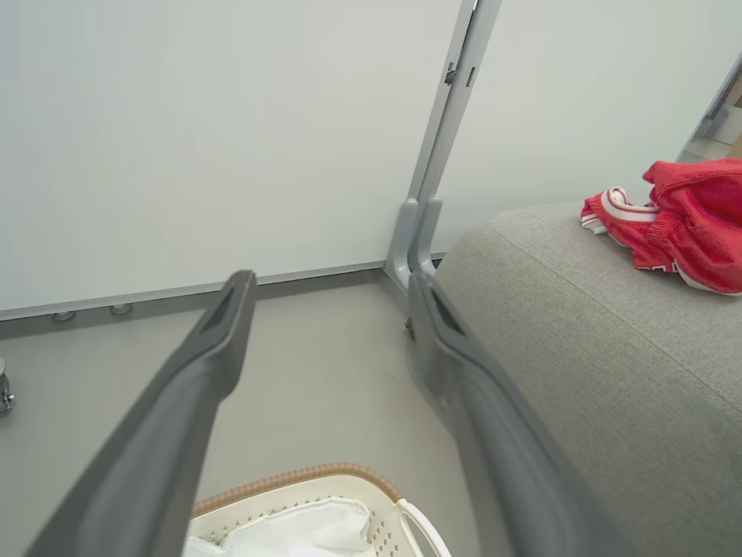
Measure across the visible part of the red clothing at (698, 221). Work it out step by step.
Real span ≈ 13.3 cm
Edge pixels: (698, 163), (698, 287)
Span in pixels = 287 - 163 = 124 px
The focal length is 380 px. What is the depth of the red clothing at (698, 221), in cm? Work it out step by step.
Depth = focal length * real span / span in pixels = 380 * 13.3 / 124 = 40.8 cm
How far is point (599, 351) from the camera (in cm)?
39.9
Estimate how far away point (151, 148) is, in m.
0.548
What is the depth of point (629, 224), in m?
0.449
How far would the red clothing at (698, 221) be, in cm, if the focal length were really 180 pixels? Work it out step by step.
Depth = focal length * real span / span in pixels = 180 * 13.3 / 124 = 19.3 cm
